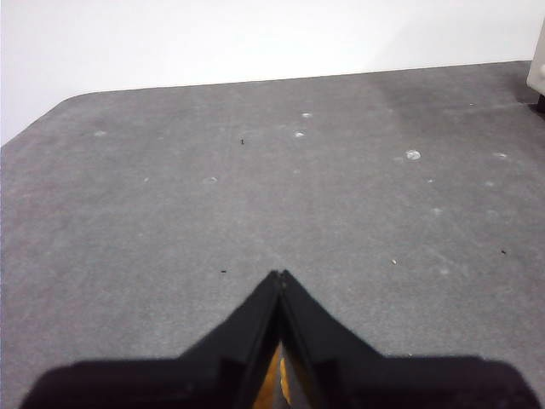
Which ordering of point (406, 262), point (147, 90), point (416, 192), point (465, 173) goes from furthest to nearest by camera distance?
point (147, 90) → point (465, 173) → point (416, 192) → point (406, 262)

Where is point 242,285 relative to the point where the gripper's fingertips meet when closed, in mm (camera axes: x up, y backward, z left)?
(-32, -171, 29)

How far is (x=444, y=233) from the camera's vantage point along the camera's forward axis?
32.9 centimetres

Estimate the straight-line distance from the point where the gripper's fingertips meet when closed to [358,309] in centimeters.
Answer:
16.0

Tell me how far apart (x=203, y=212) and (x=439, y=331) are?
9.18 inches

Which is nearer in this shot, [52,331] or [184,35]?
[52,331]

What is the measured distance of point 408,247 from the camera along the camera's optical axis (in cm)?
31.7

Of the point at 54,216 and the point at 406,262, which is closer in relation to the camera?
the point at 406,262

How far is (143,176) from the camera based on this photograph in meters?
0.45

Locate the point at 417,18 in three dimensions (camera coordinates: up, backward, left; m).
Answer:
(0.334, -0.694, -0.248)

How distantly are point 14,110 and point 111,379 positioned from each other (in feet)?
2.84

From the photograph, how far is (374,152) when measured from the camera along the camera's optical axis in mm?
462

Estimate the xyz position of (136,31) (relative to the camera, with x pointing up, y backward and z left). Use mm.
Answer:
(306, -687, 251)

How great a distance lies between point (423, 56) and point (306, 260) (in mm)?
586

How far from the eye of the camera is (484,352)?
0.23 m

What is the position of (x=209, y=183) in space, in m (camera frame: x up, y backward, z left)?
(0.024, -0.427, 0.077)

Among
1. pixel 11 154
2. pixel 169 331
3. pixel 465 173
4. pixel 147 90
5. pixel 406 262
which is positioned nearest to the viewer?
pixel 169 331

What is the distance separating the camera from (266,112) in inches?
23.69

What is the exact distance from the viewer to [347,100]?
0.62 m

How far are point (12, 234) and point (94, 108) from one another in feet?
1.21

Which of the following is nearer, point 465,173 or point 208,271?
point 208,271

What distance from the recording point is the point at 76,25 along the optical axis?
67.4 centimetres

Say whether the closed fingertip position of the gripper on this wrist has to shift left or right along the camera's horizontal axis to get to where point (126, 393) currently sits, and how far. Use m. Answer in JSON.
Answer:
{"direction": "left", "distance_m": 0.021}

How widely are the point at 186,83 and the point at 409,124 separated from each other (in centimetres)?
43.3

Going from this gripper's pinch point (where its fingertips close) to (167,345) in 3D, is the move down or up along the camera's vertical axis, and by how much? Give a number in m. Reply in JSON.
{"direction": "down", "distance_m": 0.062}

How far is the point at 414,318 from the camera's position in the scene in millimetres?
258

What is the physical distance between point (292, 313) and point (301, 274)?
8.01 inches
